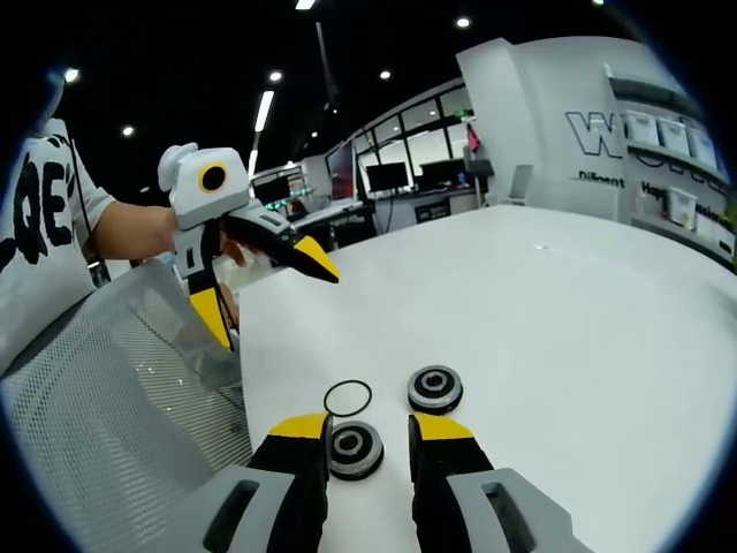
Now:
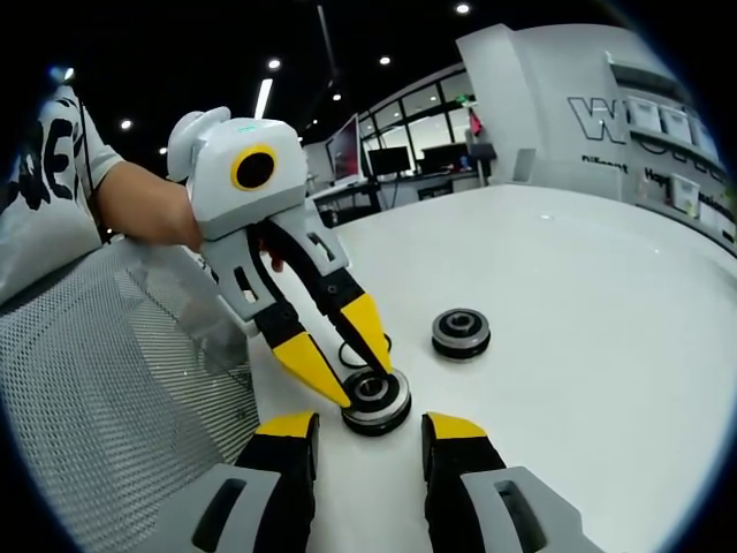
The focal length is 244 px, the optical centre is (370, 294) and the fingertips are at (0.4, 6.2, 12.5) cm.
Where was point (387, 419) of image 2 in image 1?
[362, 469]
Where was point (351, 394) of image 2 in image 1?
[331, 446]
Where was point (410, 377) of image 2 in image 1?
[384, 429]
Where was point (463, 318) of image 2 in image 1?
[437, 378]
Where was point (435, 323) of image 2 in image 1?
[411, 381]
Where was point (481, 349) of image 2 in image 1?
[455, 404]
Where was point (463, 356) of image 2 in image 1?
[437, 413]
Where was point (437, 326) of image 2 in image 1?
[412, 385]
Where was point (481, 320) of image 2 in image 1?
[454, 379]
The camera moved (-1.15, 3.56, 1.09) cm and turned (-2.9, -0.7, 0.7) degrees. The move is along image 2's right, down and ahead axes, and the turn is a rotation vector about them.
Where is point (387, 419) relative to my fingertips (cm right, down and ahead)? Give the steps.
In image 1: (362, 469)
Lens distortion: too large to triangulate
Depth ~ 11.6 cm
Right of the camera ~ 0.9 cm
Down from the camera ~ 6.5 cm
Offset = (right, down, depth) - fingertips = (0.9, 6.5, 11.6) - (0.4, 6.2, 12.5) = (0.5, 0.3, -0.9) cm
Would the fingertips close on that exact spot? yes
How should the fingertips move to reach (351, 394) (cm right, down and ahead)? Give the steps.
In image 1: (331, 446)
Lens distortion: too large to triangulate
Depth ~ 13.1 cm
Right of the camera ~ -1.1 cm
Down from the camera ~ 5.7 cm
Offset = (right, down, depth) - fingertips = (-1.1, 5.7, 13.1) - (0.4, 6.2, 12.5) = (-1.5, -0.5, 0.6) cm
Would the fingertips close on that exact spot? maybe
